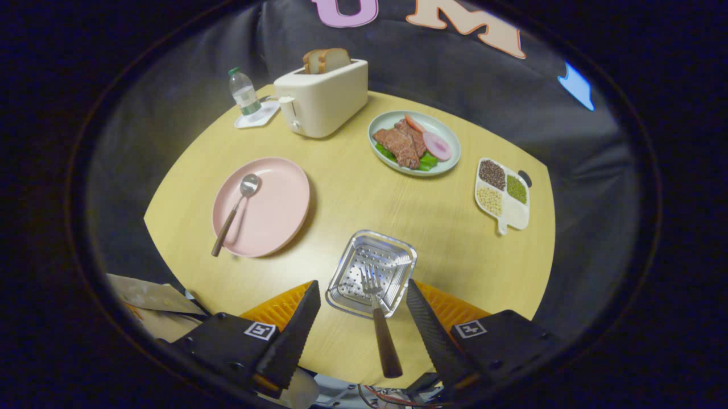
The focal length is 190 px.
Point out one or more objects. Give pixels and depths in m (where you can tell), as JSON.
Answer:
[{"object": "small water bottle", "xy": [243, 92]}, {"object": "wire cutlery holder", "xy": [372, 271]}, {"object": "white coaster", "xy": [257, 116], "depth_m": 0.404}, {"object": "spoon", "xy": [227, 227], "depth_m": 0.253}, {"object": "pink plate", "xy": [273, 210], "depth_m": 0.305}, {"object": "pale wooden bench", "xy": [352, 199], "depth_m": 0.325}]

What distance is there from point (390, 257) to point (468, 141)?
0.39 metres

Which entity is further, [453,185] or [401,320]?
[453,185]

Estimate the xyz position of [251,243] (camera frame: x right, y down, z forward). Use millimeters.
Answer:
(-206, 64, 279)

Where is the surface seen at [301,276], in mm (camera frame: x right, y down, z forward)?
(-107, 120, 270)

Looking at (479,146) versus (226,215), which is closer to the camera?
(226,215)

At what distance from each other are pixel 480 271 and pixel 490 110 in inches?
21.19

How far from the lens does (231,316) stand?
0.06m

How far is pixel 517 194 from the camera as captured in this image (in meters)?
0.31

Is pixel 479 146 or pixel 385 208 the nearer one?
pixel 385 208

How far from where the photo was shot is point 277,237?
28.2 centimetres

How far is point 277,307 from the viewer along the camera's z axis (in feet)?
0.30

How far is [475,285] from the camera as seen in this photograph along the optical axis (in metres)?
0.26

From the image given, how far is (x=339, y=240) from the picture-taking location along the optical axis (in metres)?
0.29

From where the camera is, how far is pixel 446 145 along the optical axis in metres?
0.37

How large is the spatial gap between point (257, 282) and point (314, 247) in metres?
0.13

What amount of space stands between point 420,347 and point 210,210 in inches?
20.58

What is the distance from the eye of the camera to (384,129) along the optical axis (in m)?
0.36
